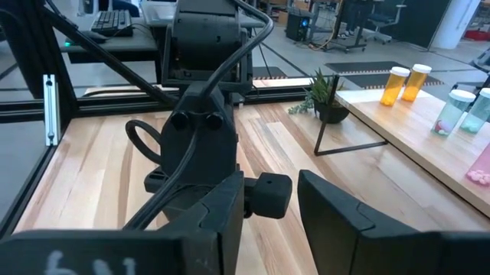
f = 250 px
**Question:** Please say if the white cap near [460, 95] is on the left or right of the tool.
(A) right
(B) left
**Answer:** (A)

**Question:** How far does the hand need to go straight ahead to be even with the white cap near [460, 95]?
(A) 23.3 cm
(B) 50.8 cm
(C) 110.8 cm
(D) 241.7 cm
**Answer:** (A)

